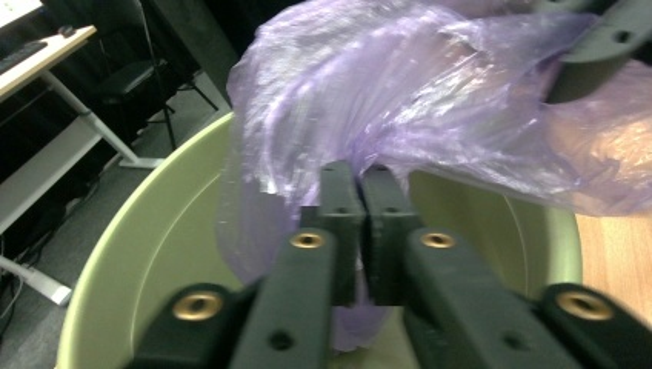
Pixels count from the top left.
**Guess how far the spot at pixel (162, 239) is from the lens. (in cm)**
About 20.3 centimetres from the camera.

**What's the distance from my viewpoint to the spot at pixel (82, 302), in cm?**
Estimated at 15.5 centimetres.

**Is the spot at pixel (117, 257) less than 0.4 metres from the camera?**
yes

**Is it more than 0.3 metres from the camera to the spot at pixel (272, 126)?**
no

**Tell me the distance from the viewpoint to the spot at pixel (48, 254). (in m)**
Estimated at 1.667 metres.

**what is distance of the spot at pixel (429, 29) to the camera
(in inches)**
Roughly 5.4 inches.

